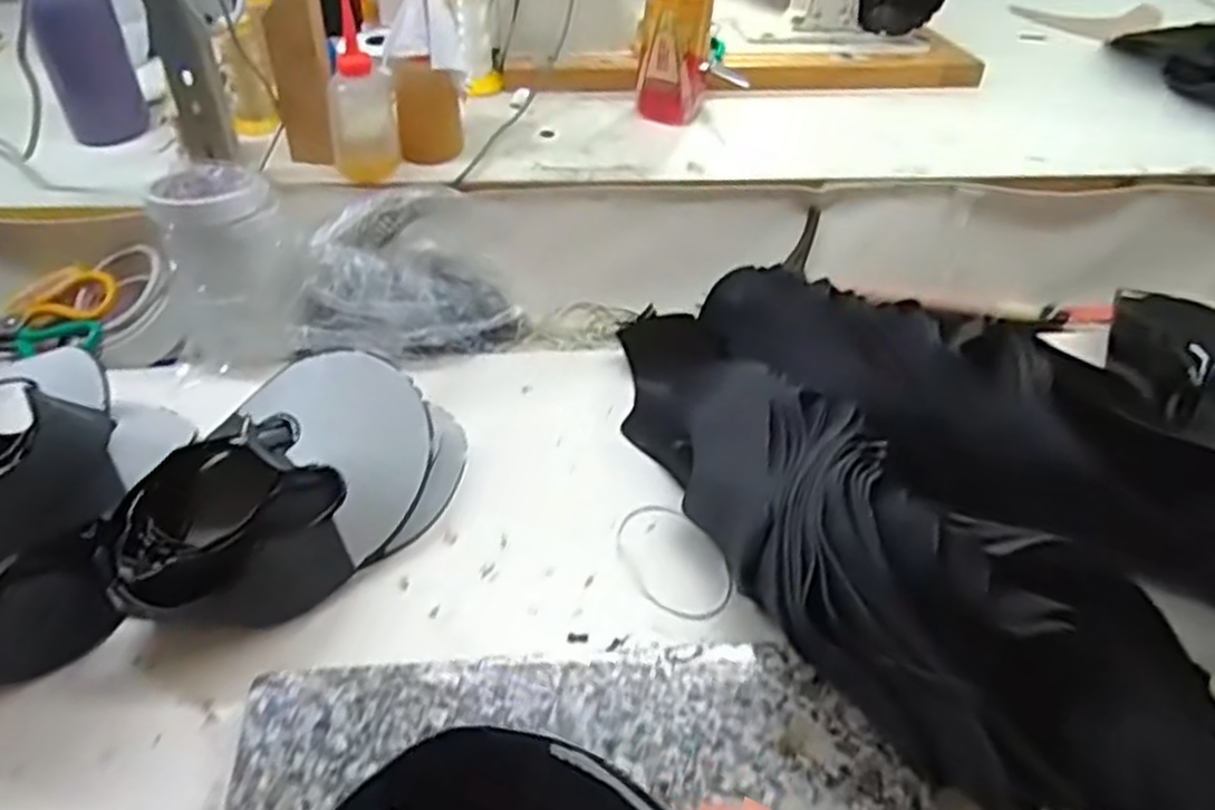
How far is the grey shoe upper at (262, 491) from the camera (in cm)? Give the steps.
Opposite edges: (124, 615), (421, 391)
Physical size ≈ 26.1 cm
Apparent size = √((421 - 124)² + (615 - 391)²) = 372 px
Focal length ≈ 810 px
Depth = focal length · physical size / apparent size = 810 · 26.1 / 372 = 56.8 cm
